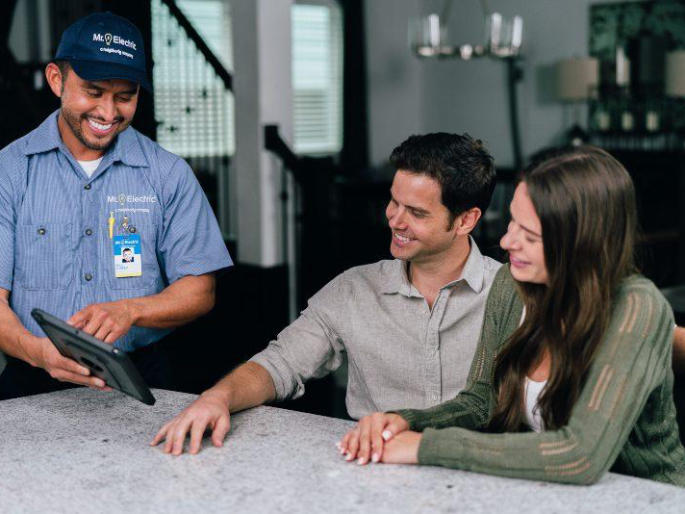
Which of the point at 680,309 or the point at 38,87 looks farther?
the point at 38,87

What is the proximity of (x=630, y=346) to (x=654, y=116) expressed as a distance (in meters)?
6.08

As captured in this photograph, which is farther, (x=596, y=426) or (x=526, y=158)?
(x=526, y=158)

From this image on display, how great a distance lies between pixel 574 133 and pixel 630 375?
632 centimetres

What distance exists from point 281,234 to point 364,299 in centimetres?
324

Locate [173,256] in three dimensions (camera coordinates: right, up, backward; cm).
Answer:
(-46, 0, -243)

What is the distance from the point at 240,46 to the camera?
5354mm

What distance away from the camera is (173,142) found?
6.69m

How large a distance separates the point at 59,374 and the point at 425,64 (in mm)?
8093

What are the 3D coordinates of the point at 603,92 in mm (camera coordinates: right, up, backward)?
(2157, 1355, -7368)

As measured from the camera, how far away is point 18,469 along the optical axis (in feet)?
5.29

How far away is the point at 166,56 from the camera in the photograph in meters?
5.75

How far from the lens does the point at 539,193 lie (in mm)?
1573

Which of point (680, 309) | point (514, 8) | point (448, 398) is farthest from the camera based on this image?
point (514, 8)

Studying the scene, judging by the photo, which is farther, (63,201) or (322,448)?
(63,201)

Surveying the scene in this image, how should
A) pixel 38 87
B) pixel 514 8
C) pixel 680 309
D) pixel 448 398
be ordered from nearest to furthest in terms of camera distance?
pixel 448 398, pixel 680 309, pixel 38 87, pixel 514 8

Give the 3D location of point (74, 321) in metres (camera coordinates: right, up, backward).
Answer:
(-0.58, -0.14, -1.93)

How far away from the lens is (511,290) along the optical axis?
189 centimetres

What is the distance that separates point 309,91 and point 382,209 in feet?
6.55

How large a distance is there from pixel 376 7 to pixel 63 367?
7901 mm

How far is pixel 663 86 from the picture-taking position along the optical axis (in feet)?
22.9

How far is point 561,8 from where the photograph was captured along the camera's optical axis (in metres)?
7.95

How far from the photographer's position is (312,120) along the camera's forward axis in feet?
30.6
